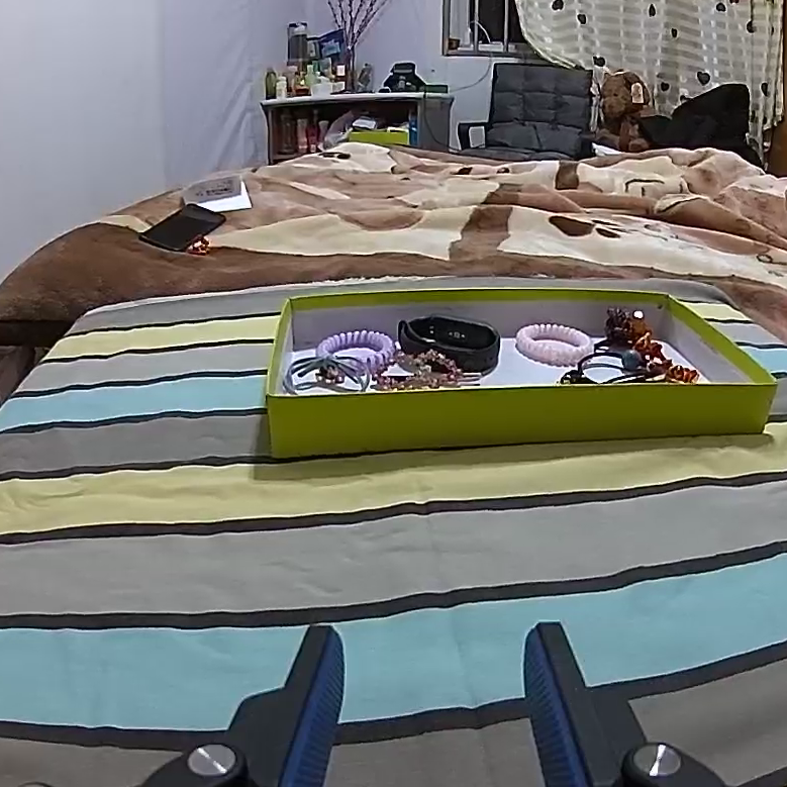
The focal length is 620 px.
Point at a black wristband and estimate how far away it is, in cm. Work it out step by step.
Pixel: (470, 345)
Edge pixels: (398, 332), (500, 353)
Apparent size = sqrt((500 - 398)^2 + (353 - 332)^2) = 104 px
Real size ≈ 6.5 cm
Distance from the camera = focal length * real size / apparent size = 620 * 6.5 / 104 = 38.8 cm
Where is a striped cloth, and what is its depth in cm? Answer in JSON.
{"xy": [116, 569], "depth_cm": 22.8}
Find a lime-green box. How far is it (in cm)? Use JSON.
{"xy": [733, 395], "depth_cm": 30.8}
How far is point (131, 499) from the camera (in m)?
0.266
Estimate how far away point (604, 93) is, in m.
2.155
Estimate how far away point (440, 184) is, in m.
1.169
